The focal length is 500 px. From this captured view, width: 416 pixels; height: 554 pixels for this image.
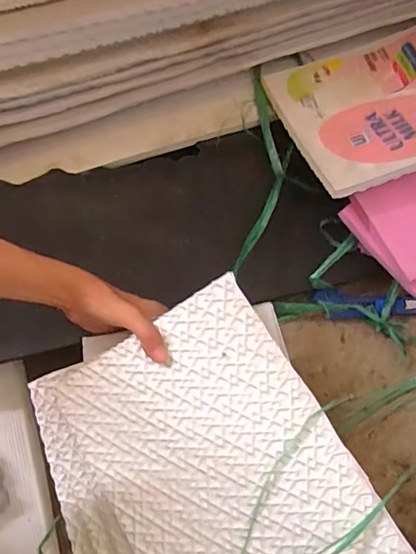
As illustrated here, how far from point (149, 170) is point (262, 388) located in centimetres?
28.7

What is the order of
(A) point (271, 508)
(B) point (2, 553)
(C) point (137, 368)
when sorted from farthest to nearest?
(B) point (2, 553), (C) point (137, 368), (A) point (271, 508)

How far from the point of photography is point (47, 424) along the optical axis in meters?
0.451

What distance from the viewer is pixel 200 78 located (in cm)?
56.9

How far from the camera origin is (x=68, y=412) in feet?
1.372

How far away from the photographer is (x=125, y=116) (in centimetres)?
57.3

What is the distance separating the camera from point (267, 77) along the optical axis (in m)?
0.575

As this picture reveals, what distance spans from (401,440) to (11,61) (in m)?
0.558

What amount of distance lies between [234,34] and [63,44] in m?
0.179

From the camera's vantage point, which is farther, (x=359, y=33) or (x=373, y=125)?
(x=359, y=33)

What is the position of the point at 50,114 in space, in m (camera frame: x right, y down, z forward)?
(-0.170, -0.176, 0.554)

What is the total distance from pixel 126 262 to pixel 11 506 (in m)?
0.266

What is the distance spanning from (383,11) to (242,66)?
175 millimetres

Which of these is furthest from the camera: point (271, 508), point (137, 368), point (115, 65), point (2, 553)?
point (115, 65)

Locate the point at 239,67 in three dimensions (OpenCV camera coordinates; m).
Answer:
(0.036, -0.237, 0.571)

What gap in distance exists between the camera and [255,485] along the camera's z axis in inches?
15.01

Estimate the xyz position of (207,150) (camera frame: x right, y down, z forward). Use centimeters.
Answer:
(0.0, -14.3, 57.0)

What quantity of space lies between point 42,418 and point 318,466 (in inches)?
9.82

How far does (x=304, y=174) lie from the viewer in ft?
1.803

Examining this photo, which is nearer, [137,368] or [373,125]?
[137,368]

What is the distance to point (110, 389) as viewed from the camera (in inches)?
16.31

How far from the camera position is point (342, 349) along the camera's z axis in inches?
21.54

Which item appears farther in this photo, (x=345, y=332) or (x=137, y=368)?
(x=345, y=332)
